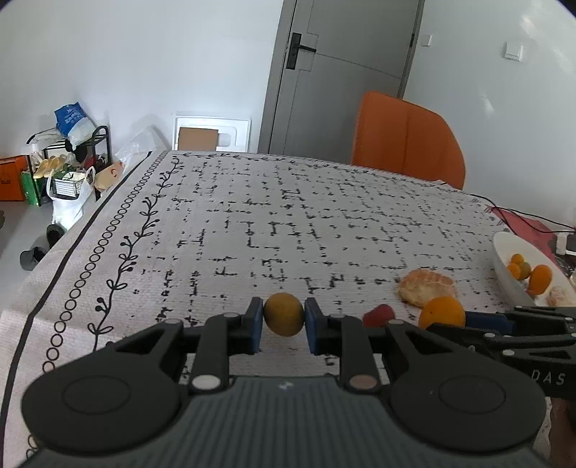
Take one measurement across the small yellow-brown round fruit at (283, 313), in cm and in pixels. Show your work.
Actual size ≈ 2.3 cm
Edge pixels: (283, 292), (283, 336)
Size in the image = 336 − 292 = 44 px
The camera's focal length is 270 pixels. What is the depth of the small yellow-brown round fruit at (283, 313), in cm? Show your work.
Depth = focal length × actual size ÷ size in the image = 270 × 2.3 ÷ 44 = 14.1 cm
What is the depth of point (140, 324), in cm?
15.5
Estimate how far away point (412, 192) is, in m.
0.434
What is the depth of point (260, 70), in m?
1.334
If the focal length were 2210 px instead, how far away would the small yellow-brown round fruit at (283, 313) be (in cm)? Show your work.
Depth = focal length × actual size ÷ size in the image = 2210 × 2.3 ÷ 44 = 115.5 cm
